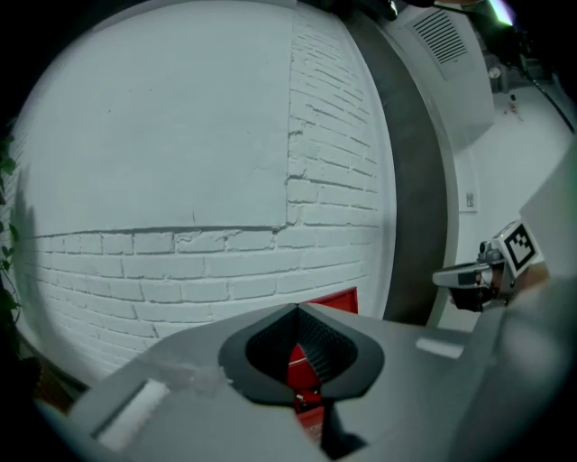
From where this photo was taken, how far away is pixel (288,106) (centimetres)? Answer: approx. 31.9 cm
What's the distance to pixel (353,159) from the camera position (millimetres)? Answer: approx. 414 mm
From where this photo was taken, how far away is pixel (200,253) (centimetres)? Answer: approx. 27.8 cm
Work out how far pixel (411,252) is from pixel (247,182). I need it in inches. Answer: approx. 23.3 in
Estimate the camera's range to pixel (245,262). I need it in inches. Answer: approx. 12.4 in
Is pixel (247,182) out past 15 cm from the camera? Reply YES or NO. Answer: YES
